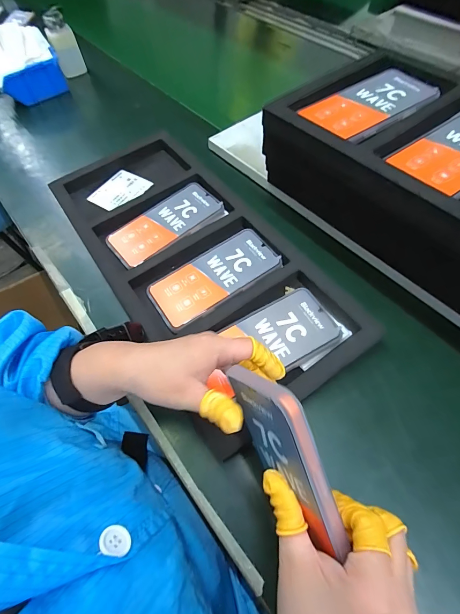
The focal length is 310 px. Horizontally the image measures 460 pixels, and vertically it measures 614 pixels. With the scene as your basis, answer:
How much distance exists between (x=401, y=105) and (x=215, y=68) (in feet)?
2.266

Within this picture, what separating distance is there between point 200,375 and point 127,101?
0.696 meters

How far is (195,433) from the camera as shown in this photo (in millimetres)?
334

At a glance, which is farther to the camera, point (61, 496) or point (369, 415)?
point (369, 415)

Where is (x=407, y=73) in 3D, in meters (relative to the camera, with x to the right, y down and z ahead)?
(0.219, -0.289, 0.399)

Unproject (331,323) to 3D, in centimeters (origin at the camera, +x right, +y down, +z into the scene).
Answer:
(11.3, 2.0, 35.9)

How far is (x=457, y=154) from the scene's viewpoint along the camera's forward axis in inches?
12.75

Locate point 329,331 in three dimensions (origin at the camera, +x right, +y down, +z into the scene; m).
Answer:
(0.110, 0.028, 0.354)

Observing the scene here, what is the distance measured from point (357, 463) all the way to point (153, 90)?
76.0 centimetres

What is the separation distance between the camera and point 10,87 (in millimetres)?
629

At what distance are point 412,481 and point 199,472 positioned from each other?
0.658 ft

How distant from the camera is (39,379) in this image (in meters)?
0.258

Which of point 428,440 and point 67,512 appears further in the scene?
point 428,440

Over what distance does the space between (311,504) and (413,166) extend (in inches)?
12.43

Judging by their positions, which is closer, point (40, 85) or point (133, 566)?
point (133, 566)

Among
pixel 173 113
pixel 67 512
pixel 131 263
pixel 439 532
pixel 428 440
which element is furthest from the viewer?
pixel 173 113

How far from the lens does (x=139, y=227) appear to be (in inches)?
17.75

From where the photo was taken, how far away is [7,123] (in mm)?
654

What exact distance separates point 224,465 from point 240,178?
16.41 inches

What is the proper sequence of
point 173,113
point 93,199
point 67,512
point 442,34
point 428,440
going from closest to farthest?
1. point 67,512
2. point 428,440
3. point 93,199
4. point 173,113
5. point 442,34

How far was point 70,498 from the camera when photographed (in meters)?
0.199

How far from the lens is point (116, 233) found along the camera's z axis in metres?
0.450

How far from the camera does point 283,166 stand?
41.6 centimetres
